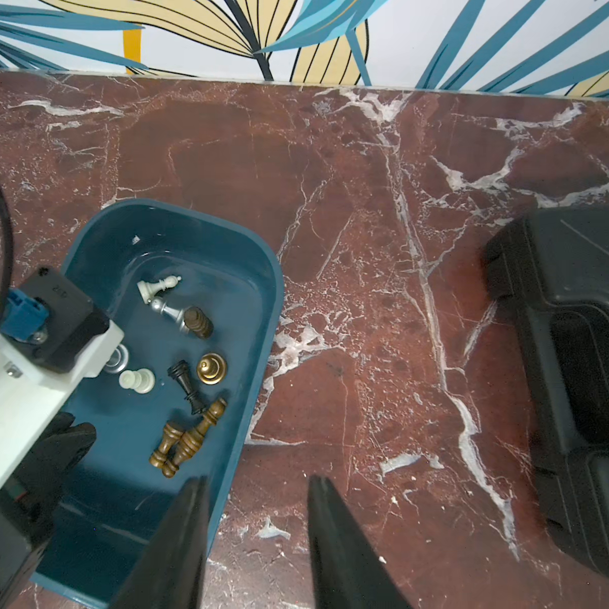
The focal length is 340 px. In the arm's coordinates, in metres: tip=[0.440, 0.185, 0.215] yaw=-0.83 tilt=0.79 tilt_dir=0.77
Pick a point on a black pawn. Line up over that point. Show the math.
Black pawn: at (177, 373)
Spot straight below the gripper: (263, 447)
Offset right in the image ≈ -0.070 m
Offset up in the image ≈ 0.054 m
Image right, in the arm's axes = (cos(yaw), sin(yaw)) = (cos(-0.83), sin(-0.83)) = (0.675, -0.738)
Image up, in the arm's axes = (-sin(yaw), cos(yaw)) = (0.738, 0.675)
Move = offset right × image right + offset up × image up = -0.070 × (0.675, -0.738) + 0.054 × (0.738, 0.675) = (-0.007, 0.088) m
Goal = tip + move = (0.440, 0.185) + (-0.007, 0.088) = (0.433, 0.273) m
Length of the move = √((-0.007)² + 0.088²) = 0.088 m
Lined up before the move (within 0.02 m)? 0.088 ≥ 0.02, so no
